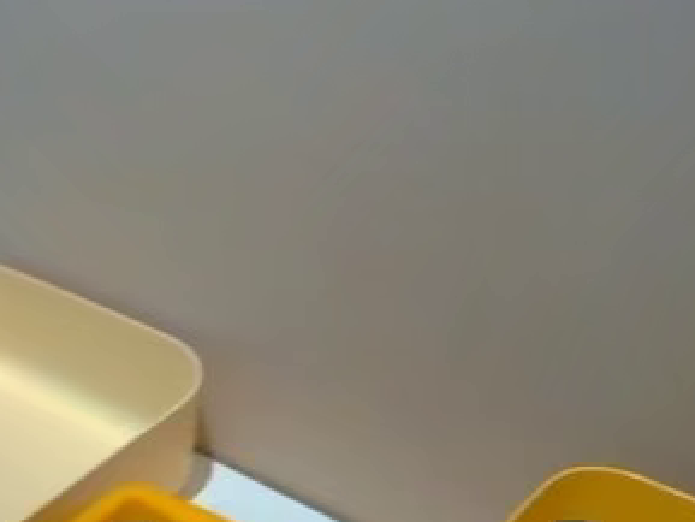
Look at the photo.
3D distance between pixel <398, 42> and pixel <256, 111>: 90 mm
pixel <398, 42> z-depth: 430 mm
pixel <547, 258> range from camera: 426 mm
